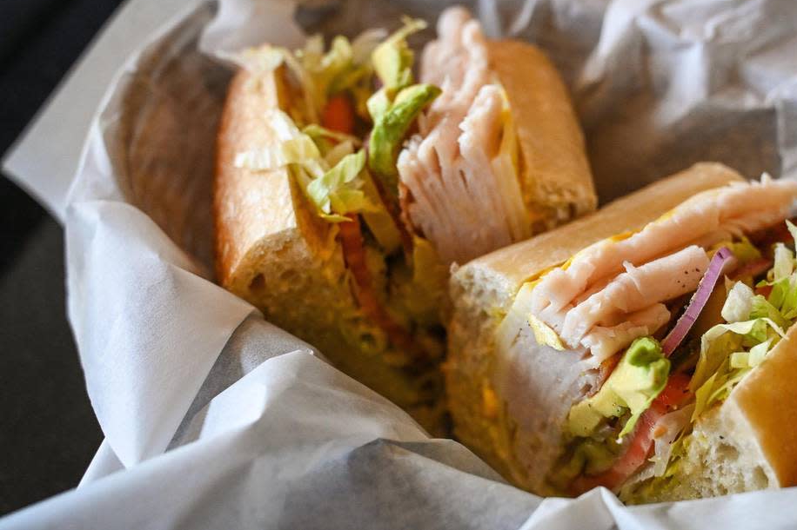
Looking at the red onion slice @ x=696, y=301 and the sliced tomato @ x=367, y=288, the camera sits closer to the red onion slice.
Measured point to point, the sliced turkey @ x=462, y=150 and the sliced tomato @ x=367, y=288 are 5.5 cm apart.
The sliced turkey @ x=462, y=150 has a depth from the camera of 34.2 cm.
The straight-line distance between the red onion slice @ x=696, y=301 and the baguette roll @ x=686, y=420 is 3.1 cm.
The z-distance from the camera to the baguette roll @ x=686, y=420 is 30.3 cm.
